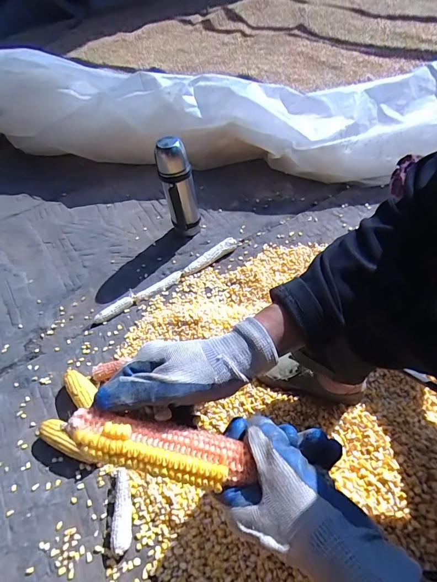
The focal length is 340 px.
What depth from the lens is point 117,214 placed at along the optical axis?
4.038 feet

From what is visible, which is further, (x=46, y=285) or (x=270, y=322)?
(x=46, y=285)

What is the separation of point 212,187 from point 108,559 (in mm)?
1122

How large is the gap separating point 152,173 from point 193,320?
0.796 meters

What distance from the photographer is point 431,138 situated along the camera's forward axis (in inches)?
46.21

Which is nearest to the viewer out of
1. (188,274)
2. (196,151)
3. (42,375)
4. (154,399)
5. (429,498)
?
(154,399)

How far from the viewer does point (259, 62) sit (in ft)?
6.847

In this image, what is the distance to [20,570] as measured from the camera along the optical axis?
0.612 metres

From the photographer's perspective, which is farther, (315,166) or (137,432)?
(315,166)

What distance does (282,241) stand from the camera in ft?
3.550

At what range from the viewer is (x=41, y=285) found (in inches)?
41.71

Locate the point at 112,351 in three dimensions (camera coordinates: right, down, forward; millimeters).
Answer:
(-279, 159, 883)

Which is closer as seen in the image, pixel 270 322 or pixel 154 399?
pixel 154 399

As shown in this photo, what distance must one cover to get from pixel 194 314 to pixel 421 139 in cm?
101.8

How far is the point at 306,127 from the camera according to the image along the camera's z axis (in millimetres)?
1174

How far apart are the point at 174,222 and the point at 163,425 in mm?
905

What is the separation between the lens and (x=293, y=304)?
27.5 centimetres

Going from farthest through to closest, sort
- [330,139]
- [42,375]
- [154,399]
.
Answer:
[330,139]
[42,375]
[154,399]

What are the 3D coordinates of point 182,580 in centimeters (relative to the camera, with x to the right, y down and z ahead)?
(-6.0, 49.3, 57.1)

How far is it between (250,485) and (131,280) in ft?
2.873

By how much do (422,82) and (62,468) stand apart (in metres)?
1.816

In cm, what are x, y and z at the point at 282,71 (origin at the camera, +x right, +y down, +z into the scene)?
(37.7, -129.8, 198.8)

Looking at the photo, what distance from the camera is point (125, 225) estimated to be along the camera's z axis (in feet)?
3.902
